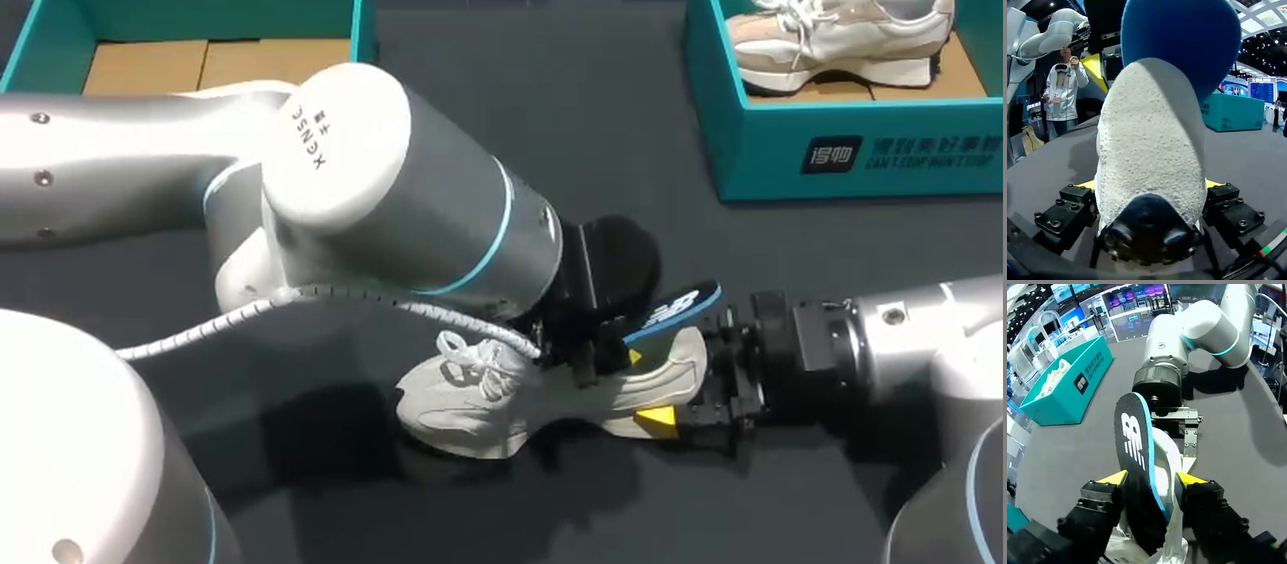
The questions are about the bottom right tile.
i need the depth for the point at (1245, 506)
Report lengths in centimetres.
about 15.0cm
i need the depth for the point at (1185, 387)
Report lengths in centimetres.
about 34.4cm
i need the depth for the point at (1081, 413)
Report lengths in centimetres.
about 37.5cm
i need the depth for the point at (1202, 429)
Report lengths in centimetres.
about 26.4cm
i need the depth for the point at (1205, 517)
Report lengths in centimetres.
about 5.3cm
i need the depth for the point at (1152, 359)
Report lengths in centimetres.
about 22.0cm
